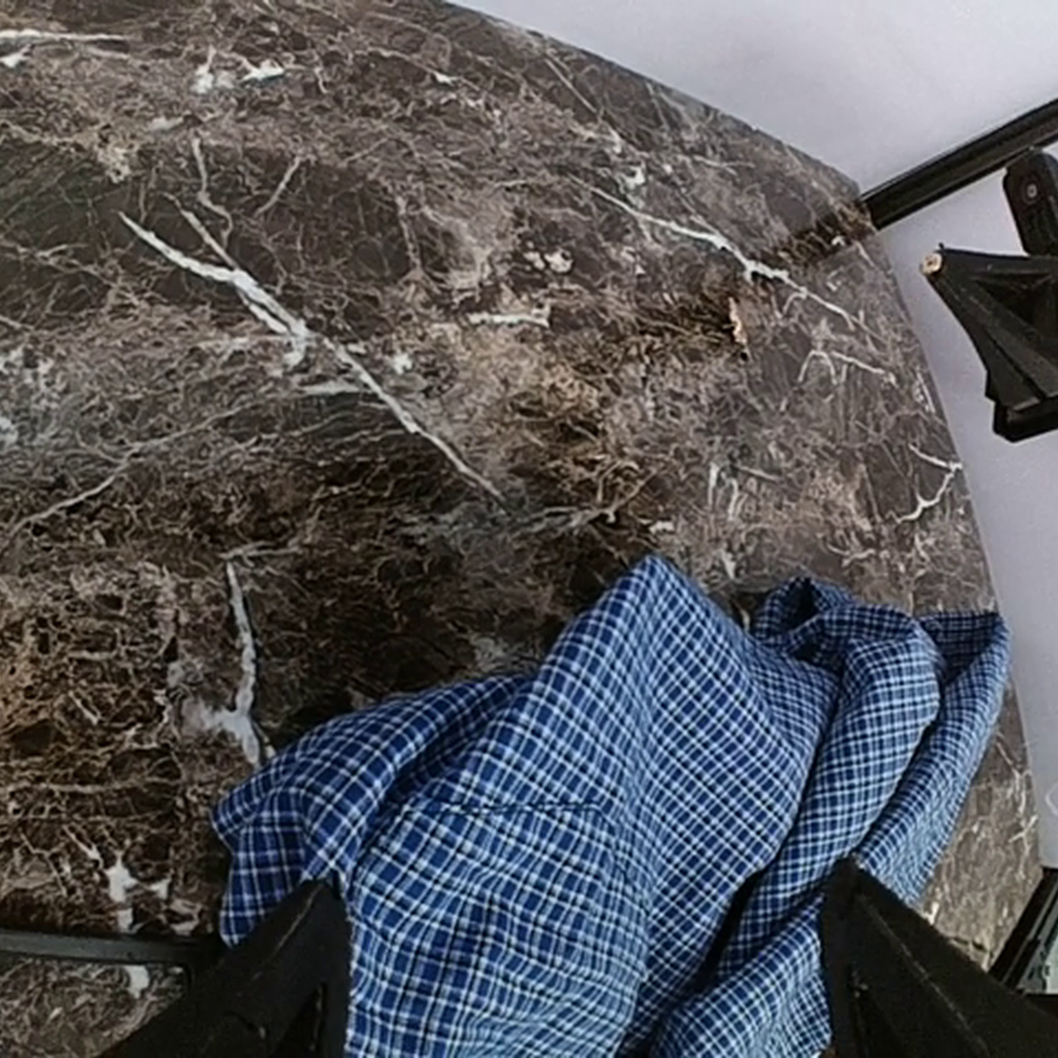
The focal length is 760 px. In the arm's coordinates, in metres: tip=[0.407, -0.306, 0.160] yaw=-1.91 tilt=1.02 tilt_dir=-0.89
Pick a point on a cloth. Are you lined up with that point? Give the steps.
Cloth: pixel (543, 843)
Where the gripper would land if lowered straight down: (346, 881)
Gap right in the image ≈ 0.055 m
Gap up in the image ≈ 0.009 m
Image right, in the arm's axes = (cos(yaw), sin(yaw)) = (cos(-1.91), sin(-1.91)) = (-0.333, -0.943)
Image up, in the arm's axes = (-sin(yaw), cos(yaw)) = (0.943, -0.333)
Move = gap right · image right + gap up · image up = 0.055 · (-0.333, -0.943) + 0.009 · (0.943, -0.333) = (-0.010, -0.055) m
New position = tip + move = (0.407, -0.306) + (-0.010, -0.055) = (0.397, -0.361) m
Distance to move = √((-0.010)² + (-0.055)²) = 0.056 m
Lined up (within 0.02 m)? 0.056 ≥ 0.02, so no
